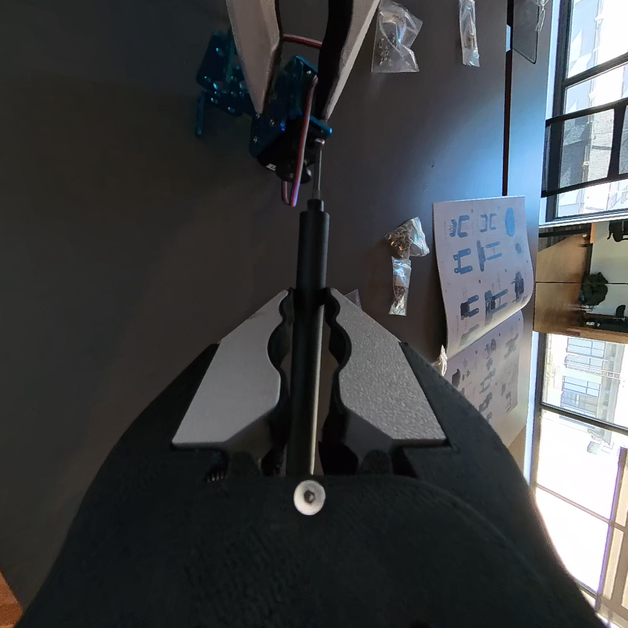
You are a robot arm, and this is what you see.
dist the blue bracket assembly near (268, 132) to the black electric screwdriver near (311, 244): 6.8 cm
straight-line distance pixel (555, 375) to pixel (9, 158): 430.5 cm
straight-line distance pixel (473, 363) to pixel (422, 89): 35.7 cm
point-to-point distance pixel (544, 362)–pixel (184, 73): 412.6 cm
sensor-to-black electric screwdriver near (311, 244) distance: 13.9 cm
